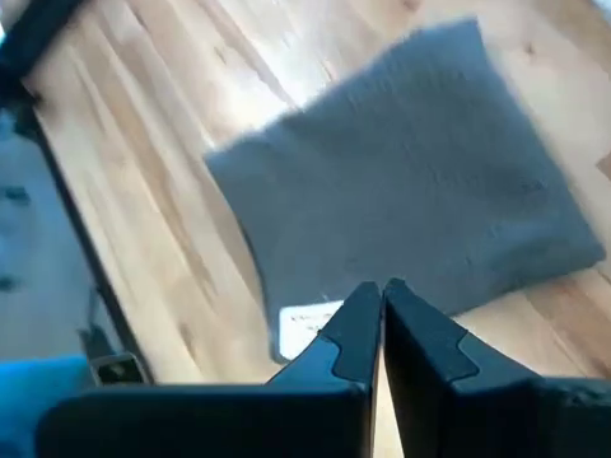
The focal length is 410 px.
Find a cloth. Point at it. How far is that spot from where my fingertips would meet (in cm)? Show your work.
Where the fingertips would meet: at (384, 299), depth ~ 10.9 cm
Cloth: at (399, 183), depth ~ 31.4 cm
Forward = object depth - fingertip depth = 31.4 - 10.9 = 20.5 cm
Right of the fingertips ~ 3.1 cm
Down from the fingertips ~ -5.3 cm
Distance = sqrt(forward**2 + right**2 + down**2) = sqrt(20.5**2 + 3.1**2 + (-5.3)**2) = 21.4 cm
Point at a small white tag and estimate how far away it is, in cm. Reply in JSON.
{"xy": [302, 319], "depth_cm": 33.5}
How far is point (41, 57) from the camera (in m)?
0.53
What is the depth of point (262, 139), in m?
0.37
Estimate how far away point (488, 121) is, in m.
0.29
